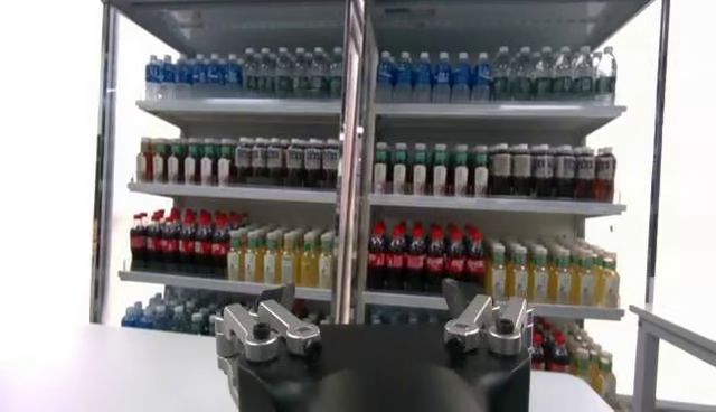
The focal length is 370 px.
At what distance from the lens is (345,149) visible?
48.15 inches

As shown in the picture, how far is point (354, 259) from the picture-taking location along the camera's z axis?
49.40 inches

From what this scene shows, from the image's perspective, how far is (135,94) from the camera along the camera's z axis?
2.139m

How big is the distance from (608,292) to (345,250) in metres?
0.894

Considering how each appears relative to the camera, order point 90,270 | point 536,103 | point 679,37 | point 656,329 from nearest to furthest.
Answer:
point 656,329 < point 536,103 < point 679,37 < point 90,270

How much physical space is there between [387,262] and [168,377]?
894 mm

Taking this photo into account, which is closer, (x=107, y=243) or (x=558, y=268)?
(x=558, y=268)

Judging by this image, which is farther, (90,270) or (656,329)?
(90,270)

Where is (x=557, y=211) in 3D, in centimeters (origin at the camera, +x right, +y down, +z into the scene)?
(67.2, 0.2, 126.9)

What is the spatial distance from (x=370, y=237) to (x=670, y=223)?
144.9 cm

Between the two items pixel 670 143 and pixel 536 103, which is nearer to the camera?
pixel 536 103

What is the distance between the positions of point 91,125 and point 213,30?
1.115 m

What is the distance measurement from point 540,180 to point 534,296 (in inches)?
15.78

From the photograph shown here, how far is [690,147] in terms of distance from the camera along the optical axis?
1716 mm

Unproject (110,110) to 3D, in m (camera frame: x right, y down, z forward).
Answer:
(-1.456, -0.578, 2.128)

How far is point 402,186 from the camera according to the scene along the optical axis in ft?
4.457

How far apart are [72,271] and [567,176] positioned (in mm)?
2654

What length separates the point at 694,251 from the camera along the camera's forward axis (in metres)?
1.703

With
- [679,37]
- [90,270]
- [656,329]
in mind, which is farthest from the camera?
[90,270]

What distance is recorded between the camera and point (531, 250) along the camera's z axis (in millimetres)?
1294

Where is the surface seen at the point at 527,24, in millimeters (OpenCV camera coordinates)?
(643, -723, 1433)

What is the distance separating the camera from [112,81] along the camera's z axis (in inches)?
83.97

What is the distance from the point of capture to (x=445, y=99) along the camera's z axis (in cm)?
138.3
